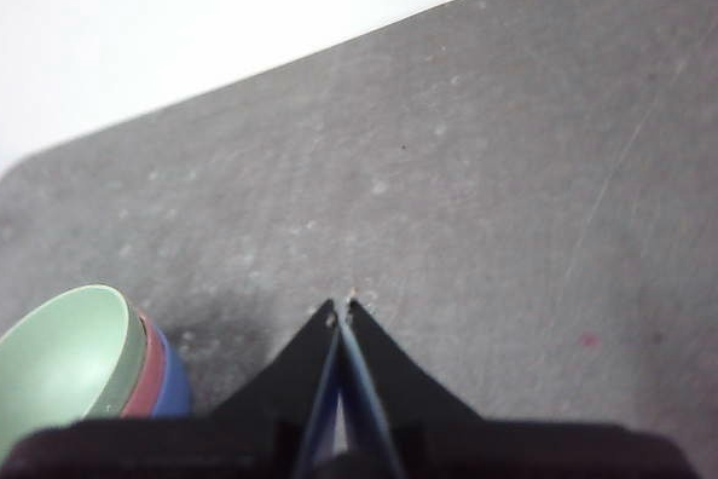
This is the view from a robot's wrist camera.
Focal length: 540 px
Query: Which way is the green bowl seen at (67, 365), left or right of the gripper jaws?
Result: left
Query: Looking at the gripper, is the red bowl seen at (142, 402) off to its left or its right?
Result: left
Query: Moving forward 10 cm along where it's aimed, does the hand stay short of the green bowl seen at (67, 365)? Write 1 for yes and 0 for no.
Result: 1
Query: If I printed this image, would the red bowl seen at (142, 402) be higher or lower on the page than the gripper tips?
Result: lower
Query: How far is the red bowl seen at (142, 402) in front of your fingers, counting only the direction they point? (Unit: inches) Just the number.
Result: 6.2
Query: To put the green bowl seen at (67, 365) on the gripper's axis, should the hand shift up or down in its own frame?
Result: down
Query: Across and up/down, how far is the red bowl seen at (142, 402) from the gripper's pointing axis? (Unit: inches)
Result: left 4.8; down 6.4
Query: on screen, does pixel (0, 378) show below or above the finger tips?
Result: below
